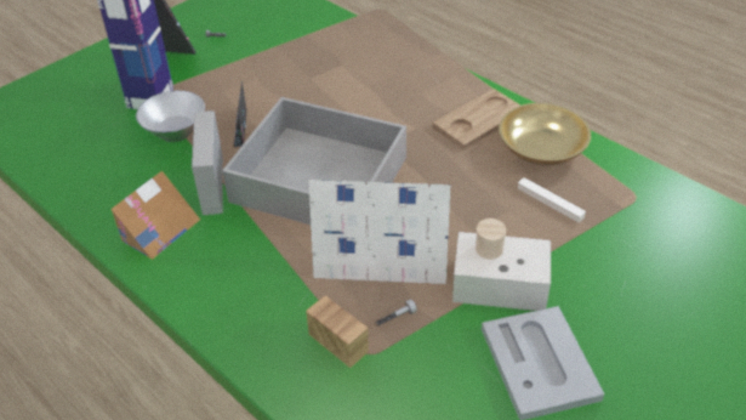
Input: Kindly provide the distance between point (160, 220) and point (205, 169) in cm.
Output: 7.8
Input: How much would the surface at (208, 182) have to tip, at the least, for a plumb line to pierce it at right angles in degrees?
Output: 90
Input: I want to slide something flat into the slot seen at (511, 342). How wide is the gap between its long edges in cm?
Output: 1.1
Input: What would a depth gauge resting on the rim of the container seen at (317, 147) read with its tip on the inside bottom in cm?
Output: 4.5
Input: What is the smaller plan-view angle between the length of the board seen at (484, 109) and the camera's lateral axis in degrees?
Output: 39
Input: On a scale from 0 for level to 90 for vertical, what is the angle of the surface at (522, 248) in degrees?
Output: 0
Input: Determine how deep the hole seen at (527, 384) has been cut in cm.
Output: 0.6
